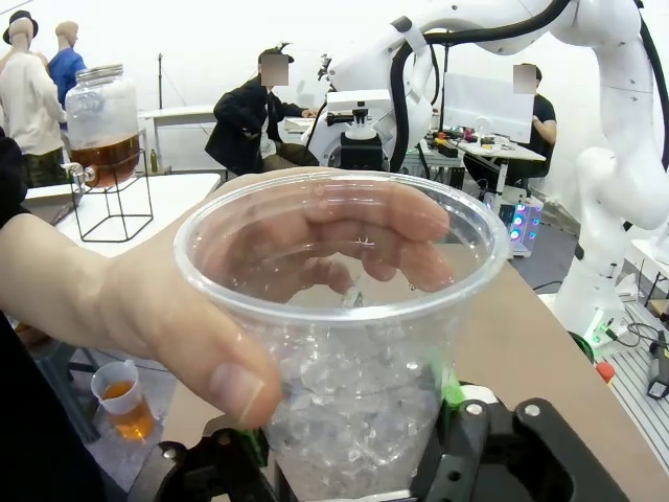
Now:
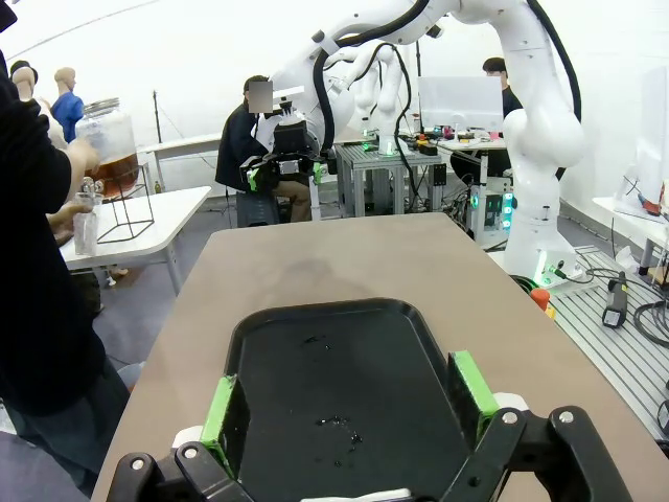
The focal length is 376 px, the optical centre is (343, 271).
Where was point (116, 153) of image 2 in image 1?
[114, 133]
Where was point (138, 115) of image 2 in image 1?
[140, 77]
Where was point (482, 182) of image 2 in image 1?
[498, 191]
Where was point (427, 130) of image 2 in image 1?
[445, 127]
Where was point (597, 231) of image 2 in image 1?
hidden
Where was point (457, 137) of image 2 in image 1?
[479, 141]
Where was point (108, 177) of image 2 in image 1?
[102, 163]
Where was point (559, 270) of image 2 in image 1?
[610, 329]
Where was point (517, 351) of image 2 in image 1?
[600, 457]
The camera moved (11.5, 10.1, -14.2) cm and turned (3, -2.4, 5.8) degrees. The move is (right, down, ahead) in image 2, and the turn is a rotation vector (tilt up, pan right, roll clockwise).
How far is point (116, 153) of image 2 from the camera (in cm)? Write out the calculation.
Match in image 1: (114, 133)
Lens distortion: too large to triangulate
Depth by eye ≈ 78.3 cm
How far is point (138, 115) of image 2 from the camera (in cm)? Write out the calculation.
Match in image 1: (140, 77)
Lens distortion: too large to triangulate
Depth by eye ≈ 359.7 cm
